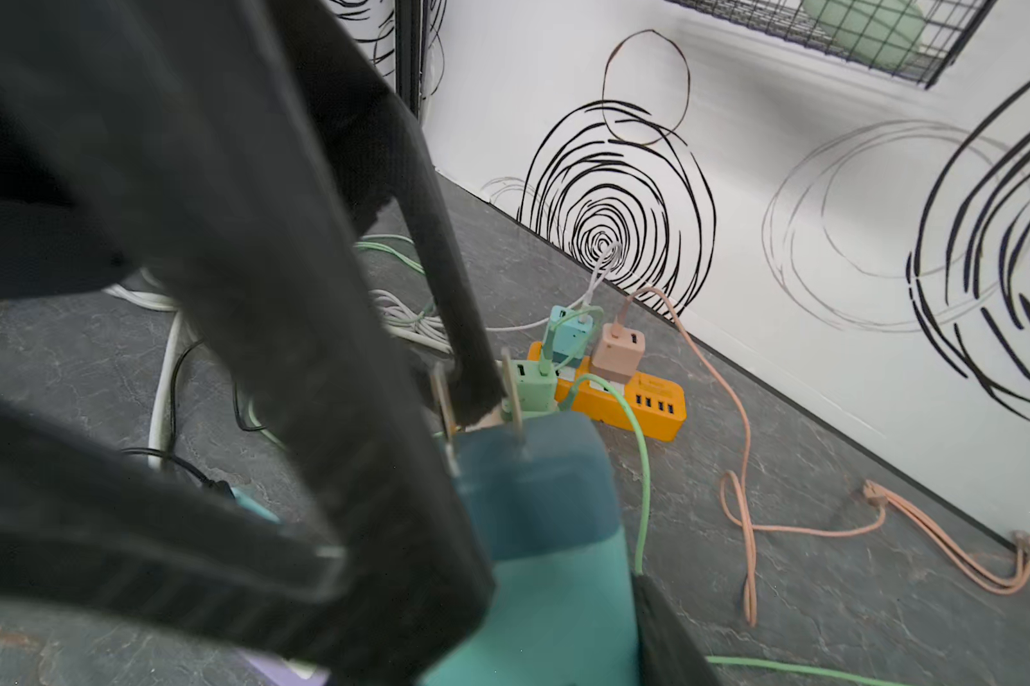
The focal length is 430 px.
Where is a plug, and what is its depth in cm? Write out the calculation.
Position in the image: (620, 347)
Edges: (609, 380), (627, 327)
Apparent span = sqrt((627 - 609)**2 + (380 - 327)**2) = 56 px
Actual span ~ 5.1 cm
Depth = focal length * actual span / apparent span = 430 * 5.1 / 56 = 39.2 cm
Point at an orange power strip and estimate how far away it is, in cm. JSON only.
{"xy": [655, 395], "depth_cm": 41.5}
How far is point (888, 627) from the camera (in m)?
0.331
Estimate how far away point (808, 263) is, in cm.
47.7
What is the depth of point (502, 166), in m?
0.717
